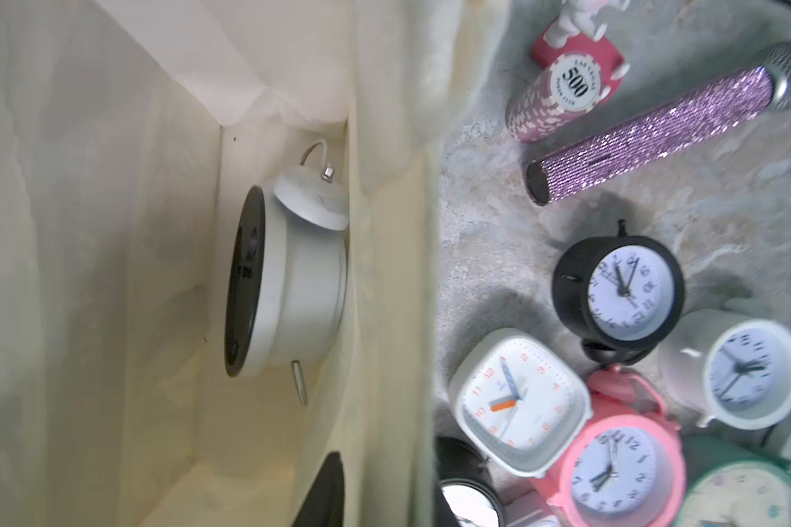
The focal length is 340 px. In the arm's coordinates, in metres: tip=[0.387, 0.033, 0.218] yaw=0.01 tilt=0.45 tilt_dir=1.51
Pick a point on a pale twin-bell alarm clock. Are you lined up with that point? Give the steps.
Pale twin-bell alarm clock: at (734, 360)
Spot straight below the gripper: (365, 324)
Gap right in the picture ~ 0.307 m
Gap up in the picture ~ -0.025 m
Picture right, in the arm's axes = (cos(yaw), sin(yaw)) = (cos(0.01), sin(0.01)) = (1.000, 0.010)
Picture up, in the arm's axes = (-sin(yaw), cos(yaw)) = (-0.010, 1.000)
Move = gap right * picture right + gap up * picture up = 0.307 * (1.000, 0.010) + (-0.025) * (-0.010, 1.000) = (0.307, -0.022) m
Target = tip + move = (0.387, 0.033) + (0.307, -0.022) = (0.694, 0.011) m
Distance to move = sqrt(0.307**2 + (-0.022)**2) = 0.308 m
Lined up (within 0.02 m)? 0.308 >= 0.02, so no
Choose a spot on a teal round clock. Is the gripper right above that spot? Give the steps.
Teal round clock: at (741, 525)
Spot straight below the gripper: (365, 324)
Gap right in the picture ~ 0.323 m
Gap up in the picture ~ -0.160 m
Picture right, in the arm's axes = (cos(yaw), sin(yaw)) = (cos(0.01), sin(0.01)) = (1.000, 0.010)
Picture up, in the arm's axes = (-sin(yaw), cos(yaw)) = (-0.010, 1.000)
Move = gap right * picture right + gap up * picture up = 0.323 * (1.000, 0.010) + (-0.160) * (-0.010, 1.000) = (0.325, -0.157) m
Target = tip + move = (0.387, 0.033) + (0.325, -0.157) = (0.712, -0.124) m
Distance to move = sqrt(0.325**2 + (-0.157)**2) = 0.361 m
Lined up (within 0.02 m)? 0.361 >= 0.02, so no
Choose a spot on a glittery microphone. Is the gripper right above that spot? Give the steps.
Glittery microphone: at (775, 85)
Spot straight below the gripper: (365, 324)
Gap right in the picture ~ 0.314 m
Gap up in the picture ~ 0.179 m
Picture right, in the arm's axes = (cos(yaw), sin(yaw)) = (cos(0.01), sin(0.01)) = (1.000, 0.010)
Picture up, in the arm's axes = (-sin(yaw), cos(yaw)) = (-0.010, 1.000)
Move = gap right * picture right + gap up * picture up = 0.314 * (1.000, 0.010) + 0.179 * (-0.010, 1.000) = (0.312, 0.182) m
Target = tip + move = (0.387, 0.033) + (0.312, 0.182) = (0.699, 0.215) m
Distance to move = sqrt(0.312**2 + 0.182**2) = 0.361 m
Lined up (within 0.02 m)? 0.361 >= 0.02, so no
